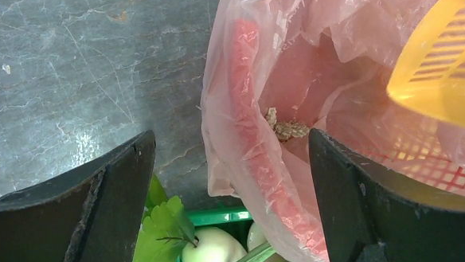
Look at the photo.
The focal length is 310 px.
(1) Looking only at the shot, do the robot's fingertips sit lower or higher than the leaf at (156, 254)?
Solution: The robot's fingertips are higher in the shot.
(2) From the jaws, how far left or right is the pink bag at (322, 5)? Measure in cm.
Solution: Best guess: 7 centimetres right.
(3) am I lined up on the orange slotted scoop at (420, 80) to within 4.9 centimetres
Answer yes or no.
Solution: no
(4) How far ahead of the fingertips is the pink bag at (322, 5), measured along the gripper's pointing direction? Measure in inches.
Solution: 5 inches from the fingertips.
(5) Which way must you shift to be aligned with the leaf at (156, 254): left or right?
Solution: Should be left.
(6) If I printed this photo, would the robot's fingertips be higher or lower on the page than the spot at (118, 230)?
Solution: The robot's fingertips are higher in the photo.
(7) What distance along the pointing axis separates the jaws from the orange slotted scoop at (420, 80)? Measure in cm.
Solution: Estimated 5 centimetres.
